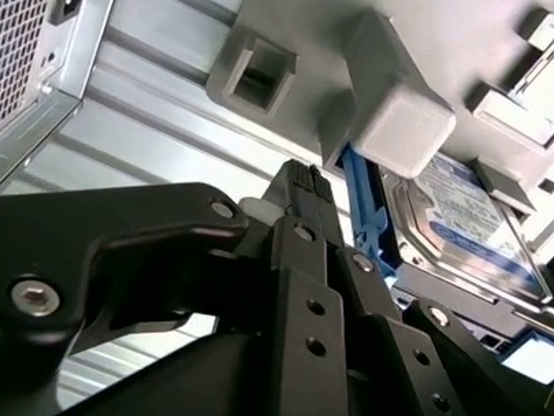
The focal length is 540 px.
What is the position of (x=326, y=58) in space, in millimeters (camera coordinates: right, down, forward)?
(29, -87, 320)

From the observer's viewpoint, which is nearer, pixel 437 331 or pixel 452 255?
pixel 437 331

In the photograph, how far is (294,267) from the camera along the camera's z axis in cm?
11.0

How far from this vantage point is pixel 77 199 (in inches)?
3.67

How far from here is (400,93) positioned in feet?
0.61

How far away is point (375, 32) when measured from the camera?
27.8 centimetres

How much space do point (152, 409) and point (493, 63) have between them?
1.000 ft

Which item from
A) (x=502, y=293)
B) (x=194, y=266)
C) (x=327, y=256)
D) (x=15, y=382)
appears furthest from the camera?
(x=502, y=293)

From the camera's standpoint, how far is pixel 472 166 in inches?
13.68

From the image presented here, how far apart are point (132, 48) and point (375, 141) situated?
0.634 feet

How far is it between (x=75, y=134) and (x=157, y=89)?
0.07 metres

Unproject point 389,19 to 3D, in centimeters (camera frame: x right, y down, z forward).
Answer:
(6.2, -10.4, 30.6)

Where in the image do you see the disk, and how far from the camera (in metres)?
(469, 231), 0.257 metres

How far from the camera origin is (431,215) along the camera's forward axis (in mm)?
250

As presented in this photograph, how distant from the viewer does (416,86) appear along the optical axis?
193mm

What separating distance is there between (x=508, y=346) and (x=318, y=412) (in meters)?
0.18

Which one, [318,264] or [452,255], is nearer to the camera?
[318,264]

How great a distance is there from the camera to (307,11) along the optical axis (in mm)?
308
